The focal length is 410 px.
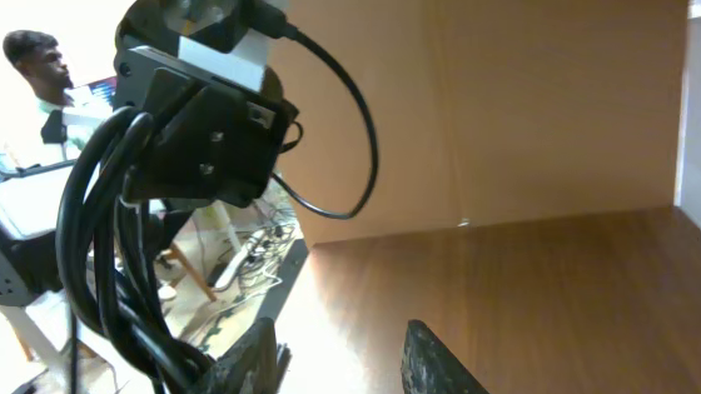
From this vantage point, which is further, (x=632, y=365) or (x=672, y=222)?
(x=672, y=222)

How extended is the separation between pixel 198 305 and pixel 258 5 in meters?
2.405

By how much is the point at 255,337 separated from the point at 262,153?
0.184 meters

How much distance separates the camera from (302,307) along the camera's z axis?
0.842 metres

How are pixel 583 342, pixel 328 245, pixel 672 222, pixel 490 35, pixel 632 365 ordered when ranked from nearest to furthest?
pixel 632 365, pixel 583 342, pixel 490 35, pixel 672 222, pixel 328 245

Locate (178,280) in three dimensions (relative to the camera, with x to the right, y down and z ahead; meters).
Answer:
(-1.031, 0.502, 2.415)

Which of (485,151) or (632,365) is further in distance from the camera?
(485,151)

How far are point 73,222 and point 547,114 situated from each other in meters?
0.804

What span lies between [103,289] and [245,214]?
277.3 centimetres

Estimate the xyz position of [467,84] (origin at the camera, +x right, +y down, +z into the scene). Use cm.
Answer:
(22.3, -21.6, 77.8)

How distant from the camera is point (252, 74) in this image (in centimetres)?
23.5

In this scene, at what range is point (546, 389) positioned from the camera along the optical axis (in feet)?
1.828

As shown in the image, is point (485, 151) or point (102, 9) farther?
point (102, 9)

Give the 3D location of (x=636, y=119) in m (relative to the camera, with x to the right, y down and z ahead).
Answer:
(0.529, -0.144, 0.754)

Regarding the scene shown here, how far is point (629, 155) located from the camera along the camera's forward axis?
787 millimetres

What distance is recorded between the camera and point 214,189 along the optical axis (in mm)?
243

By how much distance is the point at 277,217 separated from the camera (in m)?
2.821

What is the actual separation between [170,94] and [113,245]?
0.082 meters

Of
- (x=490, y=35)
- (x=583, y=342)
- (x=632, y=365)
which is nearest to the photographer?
(x=632, y=365)

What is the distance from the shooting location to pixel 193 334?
2130 mm

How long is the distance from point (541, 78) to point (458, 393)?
0.803m

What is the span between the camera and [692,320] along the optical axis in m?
0.593

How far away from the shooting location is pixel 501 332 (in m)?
0.660
